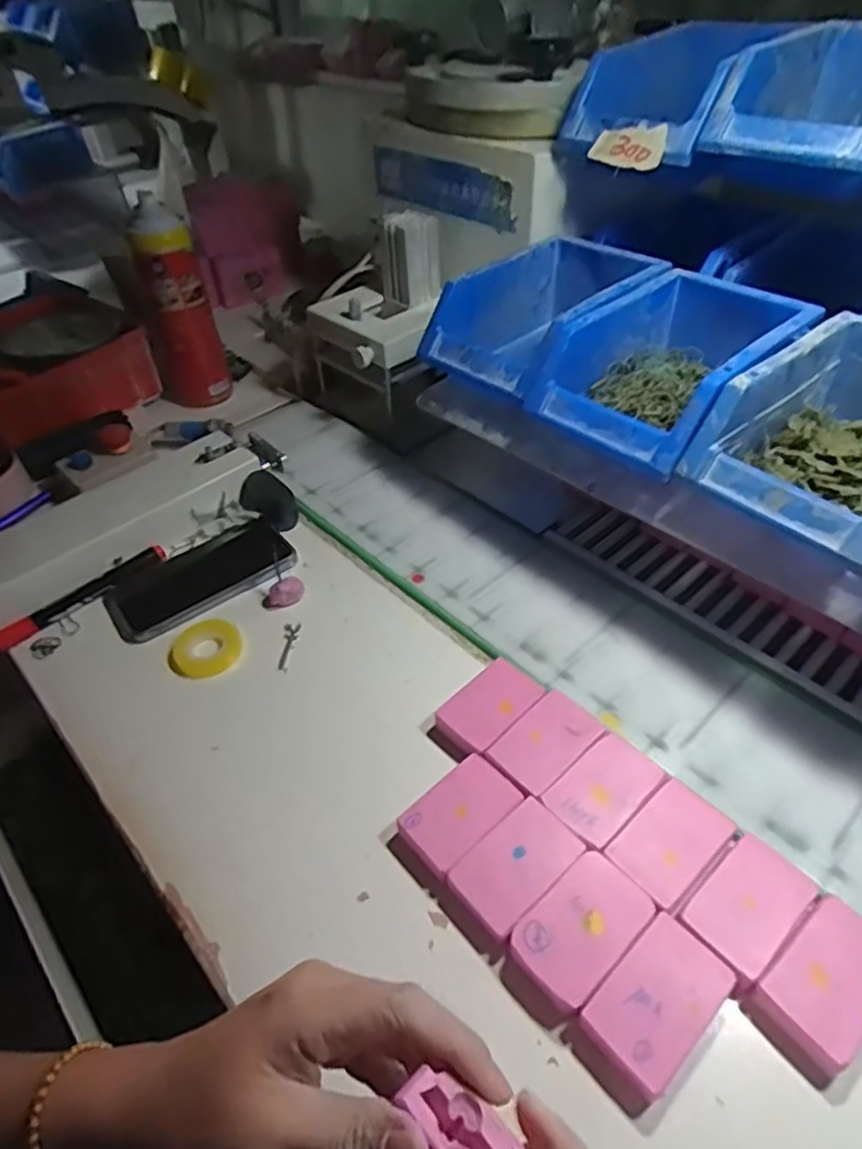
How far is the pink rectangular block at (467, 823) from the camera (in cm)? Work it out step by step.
Opposite edges: (415, 854), (498, 771)
Actual span ≈ 7.1 cm
Span in pixels = √((498 - 415)² + (854 - 771)²) = 117 px
Focal length ≈ 670 px
Depth = focal length · actual span / span in pixels = 670 · 7.1 / 117 = 40.7 cm
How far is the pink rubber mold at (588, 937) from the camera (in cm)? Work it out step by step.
Opposite edges: (627, 878), (519, 999)
Actual span ≈ 8.5 cm
Span in pixels = √((627 - 519)² + (999 - 878)²) = 162 px
Depth = focal length · actual span / span in pixels = 670 · 8.5 / 162 = 35.2 cm
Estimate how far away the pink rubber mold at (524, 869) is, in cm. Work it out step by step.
Opposite edges: (470, 914), (561, 823)
Actual span ≈ 7.3 cm
Span in pixels = √((561 - 470)² + (914 - 823)²) = 129 px
Depth = focal length · actual span / span in pixels = 670 · 7.3 / 129 = 37.9 cm
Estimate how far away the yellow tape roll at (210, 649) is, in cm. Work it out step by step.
Opposite edges: (169, 649), (243, 649)
Actual span ≈ 5.7 cm
Span in pixels = 243 - 169 = 74 px
Depth = focal length · actual span / span in pixels = 670 · 5.7 / 74 = 51.6 cm
